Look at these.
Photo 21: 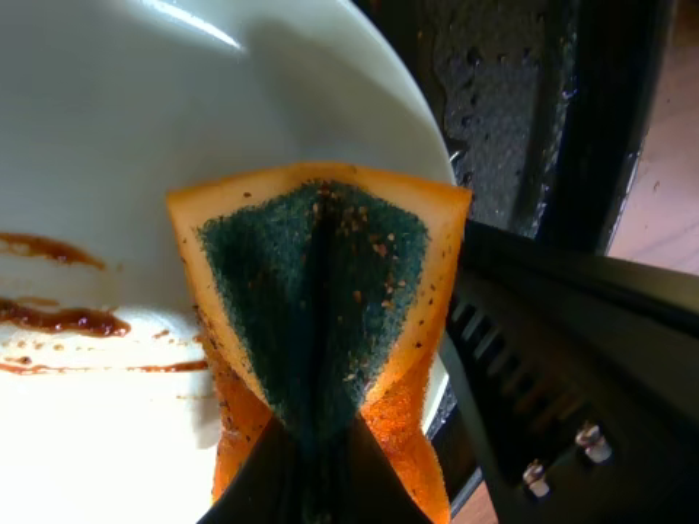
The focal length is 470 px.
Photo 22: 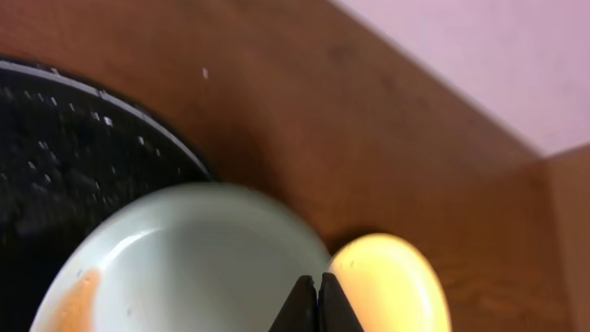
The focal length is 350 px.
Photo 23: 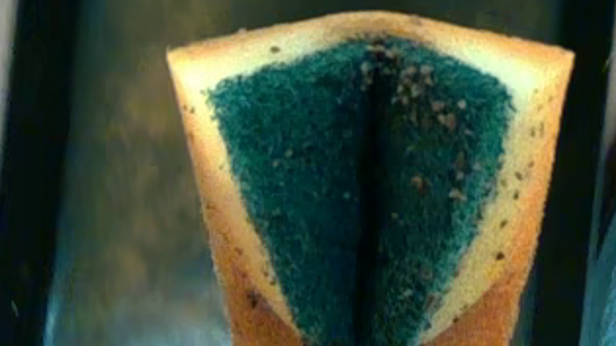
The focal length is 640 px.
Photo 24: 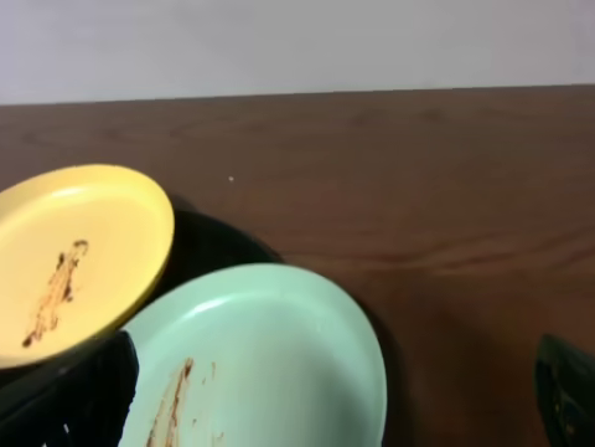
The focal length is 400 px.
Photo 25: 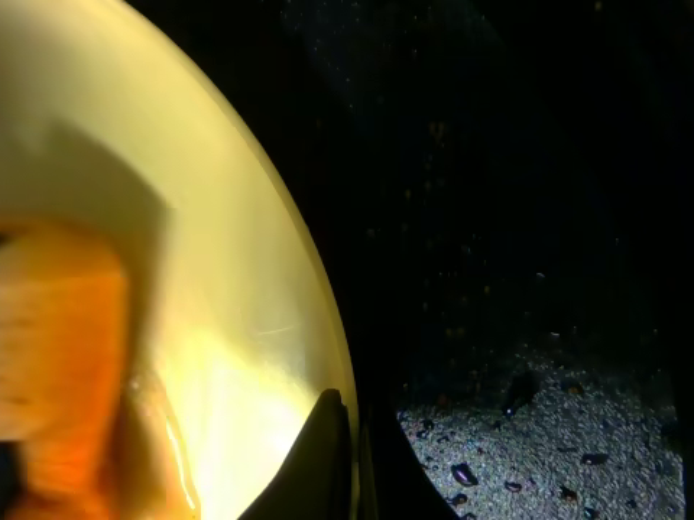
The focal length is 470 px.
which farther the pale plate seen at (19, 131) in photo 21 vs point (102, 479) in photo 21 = Point (102, 479) in photo 21.
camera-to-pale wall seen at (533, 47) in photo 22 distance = 50.6 centimeters.
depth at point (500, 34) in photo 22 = 49.8 centimeters.
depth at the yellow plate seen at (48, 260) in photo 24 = 34.8 centimeters.
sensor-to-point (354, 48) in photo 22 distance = 49.2 centimeters.
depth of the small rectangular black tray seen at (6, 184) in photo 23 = 20.5 centimeters.
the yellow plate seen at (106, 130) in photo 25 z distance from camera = 10.5 centimeters.
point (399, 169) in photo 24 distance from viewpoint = 42.8 centimeters.
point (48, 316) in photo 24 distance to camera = 31.2 centimeters.
